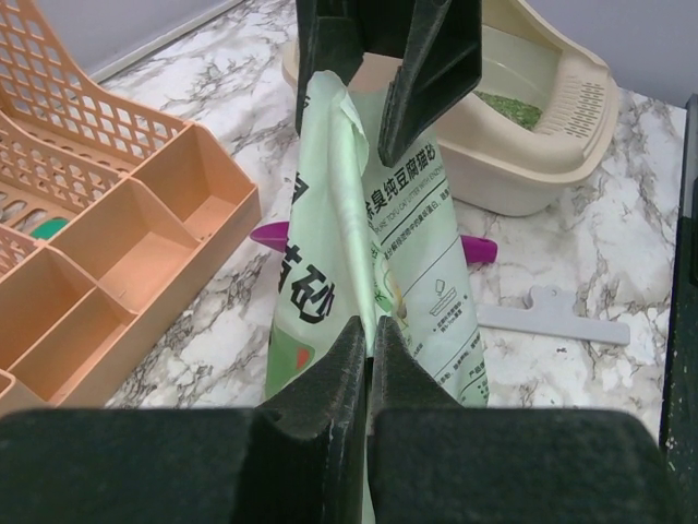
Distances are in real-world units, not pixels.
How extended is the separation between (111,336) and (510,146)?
37.5cm

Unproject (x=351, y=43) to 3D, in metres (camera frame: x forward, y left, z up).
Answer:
(0.268, -0.002, 0.123)

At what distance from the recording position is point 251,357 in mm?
393

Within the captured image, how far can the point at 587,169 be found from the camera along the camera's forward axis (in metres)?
0.439

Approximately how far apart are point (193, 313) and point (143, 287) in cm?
4.5

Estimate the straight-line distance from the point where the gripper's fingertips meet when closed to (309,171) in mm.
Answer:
94

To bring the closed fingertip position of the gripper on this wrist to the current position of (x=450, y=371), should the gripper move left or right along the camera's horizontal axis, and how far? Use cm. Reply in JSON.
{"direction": "right", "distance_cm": 5.3}

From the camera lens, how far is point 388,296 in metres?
0.180

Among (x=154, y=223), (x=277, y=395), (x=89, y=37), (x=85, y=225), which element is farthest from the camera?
(x=89, y=37)

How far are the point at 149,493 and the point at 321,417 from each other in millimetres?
44

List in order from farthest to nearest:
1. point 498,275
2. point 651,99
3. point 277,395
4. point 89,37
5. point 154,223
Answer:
point 651,99 → point 89,37 → point 498,275 → point 154,223 → point 277,395

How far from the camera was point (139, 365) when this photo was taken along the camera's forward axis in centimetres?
38.6

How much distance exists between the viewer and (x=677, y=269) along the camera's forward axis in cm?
47.7

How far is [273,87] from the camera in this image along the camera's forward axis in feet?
2.089

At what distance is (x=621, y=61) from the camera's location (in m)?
0.711

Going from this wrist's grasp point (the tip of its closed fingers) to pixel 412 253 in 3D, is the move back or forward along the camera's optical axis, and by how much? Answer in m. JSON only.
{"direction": "forward", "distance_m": 0.128}

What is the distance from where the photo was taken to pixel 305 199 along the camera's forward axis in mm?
214

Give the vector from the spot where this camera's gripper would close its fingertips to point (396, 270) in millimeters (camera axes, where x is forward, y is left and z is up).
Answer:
(120, -19, 16)

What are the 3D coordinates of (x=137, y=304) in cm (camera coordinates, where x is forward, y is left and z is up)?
(39.0, 16.6, -3.3)

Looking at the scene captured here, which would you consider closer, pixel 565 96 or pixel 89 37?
pixel 565 96

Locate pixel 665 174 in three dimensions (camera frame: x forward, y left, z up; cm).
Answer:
(57.3, -41.2, 11.5)

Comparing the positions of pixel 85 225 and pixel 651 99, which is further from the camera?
pixel 651 99

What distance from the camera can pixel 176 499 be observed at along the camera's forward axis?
0.032 metres

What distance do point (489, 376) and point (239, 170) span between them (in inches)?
11.53

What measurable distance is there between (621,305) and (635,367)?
0.068m

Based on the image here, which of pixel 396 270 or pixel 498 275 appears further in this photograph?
pixel 498 275

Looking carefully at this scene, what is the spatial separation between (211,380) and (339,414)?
32.8 centimetres
